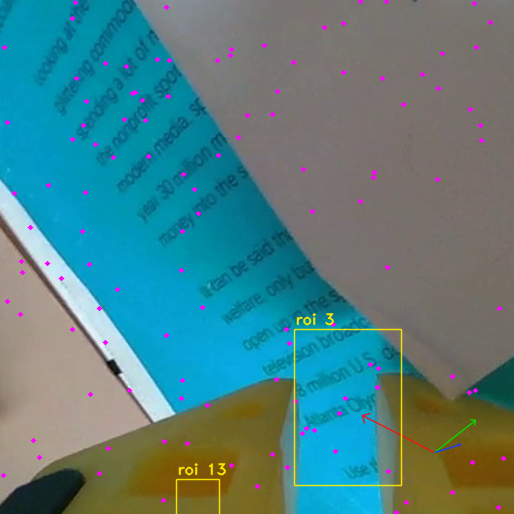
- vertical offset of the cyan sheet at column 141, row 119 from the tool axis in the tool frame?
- 1.5 inches up
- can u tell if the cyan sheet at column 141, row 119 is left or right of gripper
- left
